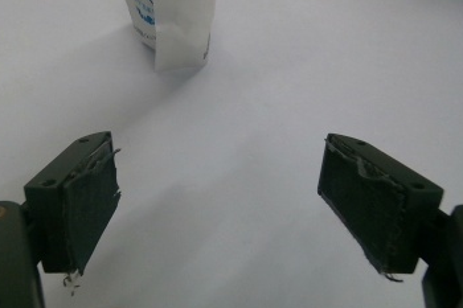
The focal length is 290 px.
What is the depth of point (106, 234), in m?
0.123
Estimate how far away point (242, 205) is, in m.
0.138
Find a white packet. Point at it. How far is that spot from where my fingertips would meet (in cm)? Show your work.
Where the fingertips would meet: at (212, 145), depth ≈ 10.8 cm
White packet: at (173, 24), depth ≈ 14.2 cm
Ahead = object depth - fingertip depth = 14.2 - 10.8 = 3.4 cm
Right of the fingertips ≈ -1.7 cm
Down from the fingertips ≈ -6.2 cm
Straight-line distance = √(ahead² + right² + down²) = √(3.4² + (-1.7)² + (-6.2)²) = 7.3 cm
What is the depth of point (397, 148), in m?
0.169
